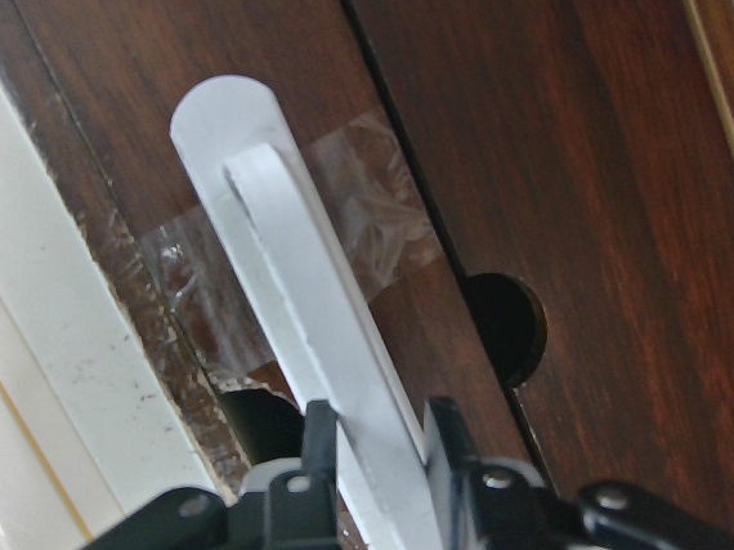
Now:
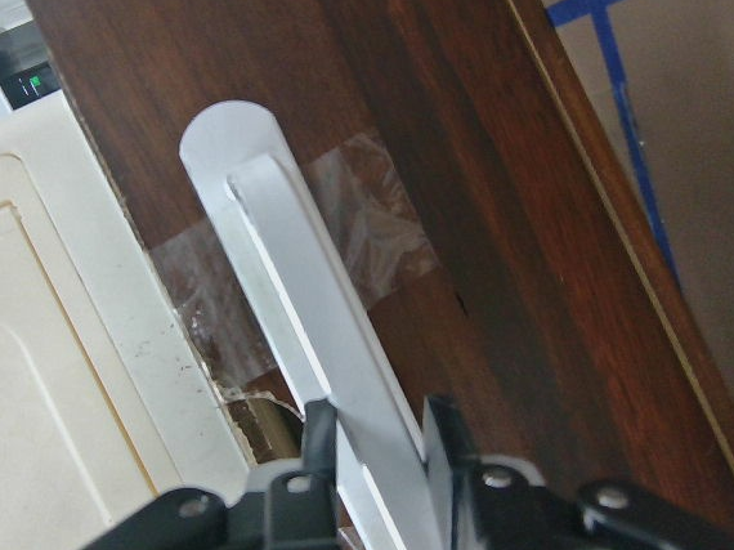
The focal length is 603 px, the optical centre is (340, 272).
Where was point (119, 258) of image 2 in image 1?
[42, 236]
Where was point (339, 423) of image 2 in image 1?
on the gripper
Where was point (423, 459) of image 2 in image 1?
moved
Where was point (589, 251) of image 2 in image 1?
[711, 239]
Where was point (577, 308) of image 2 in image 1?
[688, 316]
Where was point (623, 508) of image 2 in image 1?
on the gripper
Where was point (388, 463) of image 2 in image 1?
moved
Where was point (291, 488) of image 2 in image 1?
on the gripper
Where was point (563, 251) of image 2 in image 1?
[678, 239]
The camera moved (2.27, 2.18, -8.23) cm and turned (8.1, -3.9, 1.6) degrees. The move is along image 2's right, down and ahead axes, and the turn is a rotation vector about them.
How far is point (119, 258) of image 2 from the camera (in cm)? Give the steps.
In image 1: (42, 236)
Lens distortion: small
Corrected for the turn = (42, 236) rotated by (-8.1, 3.9, -1.6) degrees = (91, 329)
Shift in y = 329 - 258 = 71 px
Pixels from centre = 329 - 272 = 57 px
Depth = (focal length * move down - pixels from centre * move ahead) / shift = (603 * 2.18 - 57 * (-8.23)) / 71 = (1314.54 - (-469.11)) / 71 = 1783.65 / 71 = 25.1 cm
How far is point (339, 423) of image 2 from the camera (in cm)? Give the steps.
In image 1: it moves with the camera, so can't triangulate
Depth by eye ≈ 14.2 cm
